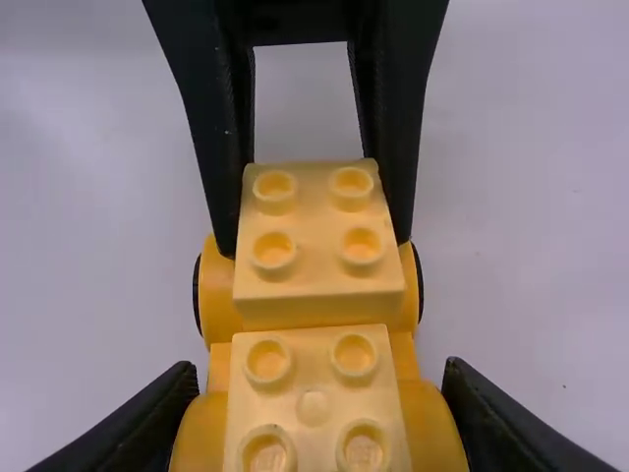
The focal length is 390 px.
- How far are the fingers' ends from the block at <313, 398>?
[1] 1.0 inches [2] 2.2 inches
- [1]
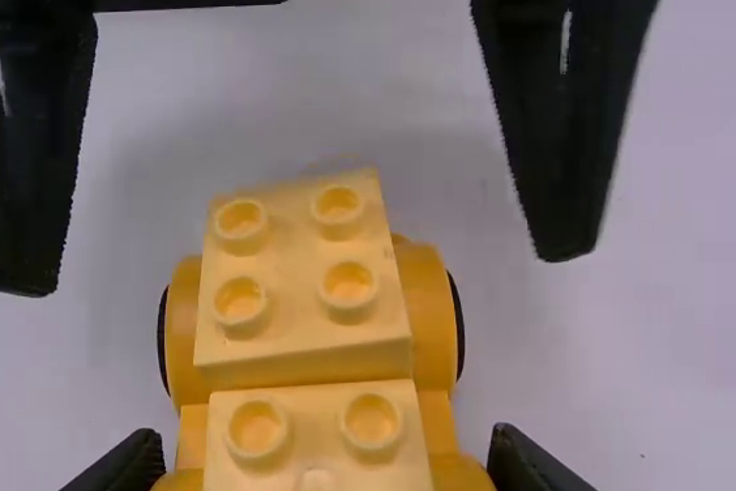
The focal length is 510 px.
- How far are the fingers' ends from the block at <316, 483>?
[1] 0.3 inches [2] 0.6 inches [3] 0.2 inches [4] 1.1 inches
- [4]
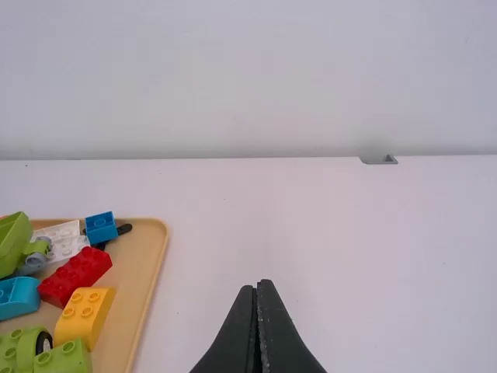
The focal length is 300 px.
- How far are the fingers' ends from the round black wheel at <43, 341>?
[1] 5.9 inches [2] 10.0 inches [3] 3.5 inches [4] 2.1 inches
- [2]
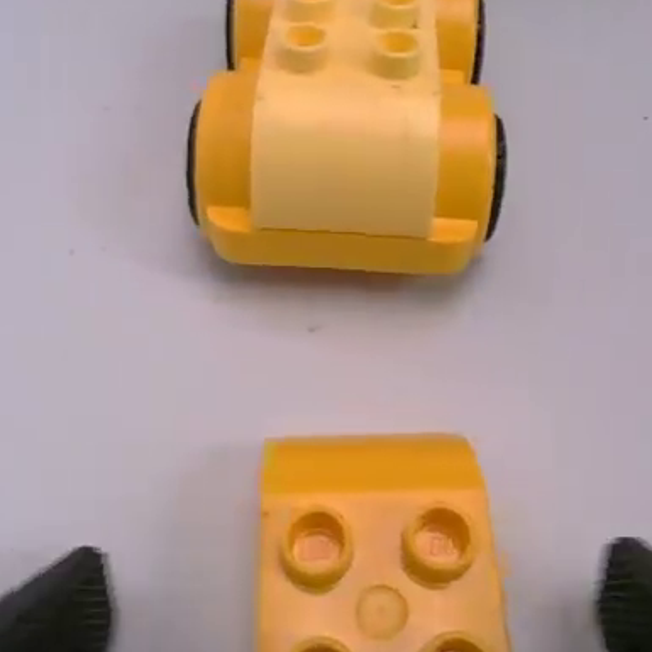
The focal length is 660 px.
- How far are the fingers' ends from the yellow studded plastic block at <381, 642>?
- 0.6 inches
